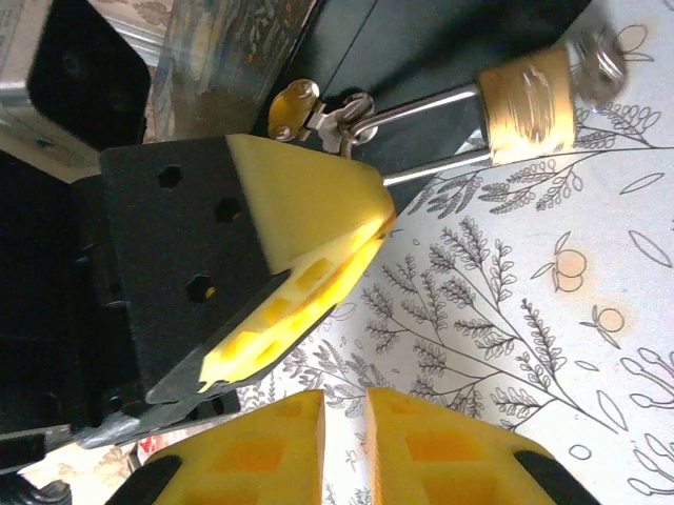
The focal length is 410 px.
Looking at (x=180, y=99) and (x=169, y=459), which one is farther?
(x=180, y=99)

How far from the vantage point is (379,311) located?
0.20 m

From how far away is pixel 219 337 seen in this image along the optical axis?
7.4 centimetres

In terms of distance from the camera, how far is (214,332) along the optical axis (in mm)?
71

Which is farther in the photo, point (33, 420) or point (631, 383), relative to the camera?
point (631, 383)

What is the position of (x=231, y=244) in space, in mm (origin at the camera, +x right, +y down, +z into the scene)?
(-20, -1, 74)

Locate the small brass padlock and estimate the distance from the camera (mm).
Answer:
[527,100], 113 mm

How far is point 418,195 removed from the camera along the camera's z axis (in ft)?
0.62

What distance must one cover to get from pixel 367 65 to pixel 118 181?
76 millimetres

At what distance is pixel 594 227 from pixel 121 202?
0.13m

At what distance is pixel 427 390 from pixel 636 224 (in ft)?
0.33

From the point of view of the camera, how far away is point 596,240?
0.12 meters

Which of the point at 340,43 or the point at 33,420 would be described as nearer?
the point at 33,420

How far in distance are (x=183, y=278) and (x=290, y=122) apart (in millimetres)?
66

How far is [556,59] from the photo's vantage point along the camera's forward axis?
10.9cm

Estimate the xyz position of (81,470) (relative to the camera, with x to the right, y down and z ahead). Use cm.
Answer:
(-43.3, 36.7, 68.1)

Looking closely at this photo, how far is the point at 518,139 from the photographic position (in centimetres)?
11.7

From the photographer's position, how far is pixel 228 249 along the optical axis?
7.4 cm
